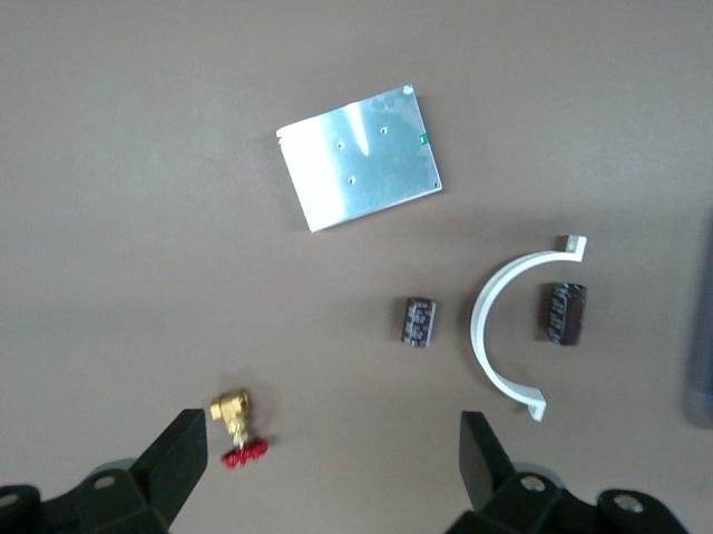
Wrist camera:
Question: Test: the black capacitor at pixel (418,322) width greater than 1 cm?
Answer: Yes.

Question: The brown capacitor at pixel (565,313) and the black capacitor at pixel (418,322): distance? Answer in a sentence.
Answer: In the real scene, the brown capacitor at pixel (565,313) and the black capacitor at pixel (418,322) are separated by 14.9 cm, point to point.

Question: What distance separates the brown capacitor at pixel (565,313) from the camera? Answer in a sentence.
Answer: Seen from the camera, the brown capacitor at pixel (565,313) lies at a depth of 43.5 cm.

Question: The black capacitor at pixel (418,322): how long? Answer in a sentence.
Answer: The true length of the black capacitor at pixel (418,322), not its pixel size, is 5.0 cm.

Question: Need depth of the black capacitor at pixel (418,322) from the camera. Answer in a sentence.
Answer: From the viewpoint of this photo, the black capacitor at pixel (418,322) is 43.7 cm away.

